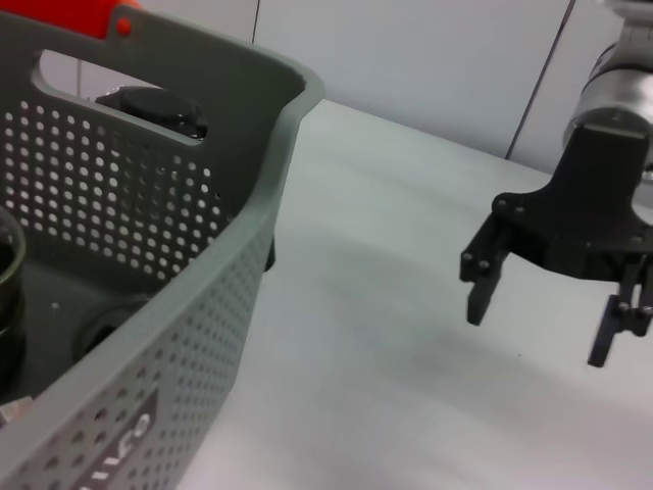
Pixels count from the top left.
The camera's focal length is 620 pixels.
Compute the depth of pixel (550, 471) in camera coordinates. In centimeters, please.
Roughly 38.3 centimeters from the viewpoint.
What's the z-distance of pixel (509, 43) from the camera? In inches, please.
Maybe 30.1 inches.
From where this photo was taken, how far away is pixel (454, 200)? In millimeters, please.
Somewhere near 677 millimeters.
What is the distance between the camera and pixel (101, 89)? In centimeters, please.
Estimated at 58.6 centimeters.
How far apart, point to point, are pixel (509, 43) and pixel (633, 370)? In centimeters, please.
Best guess: 44.3 centimeters.
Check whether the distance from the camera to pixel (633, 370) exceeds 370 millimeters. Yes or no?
Yes.
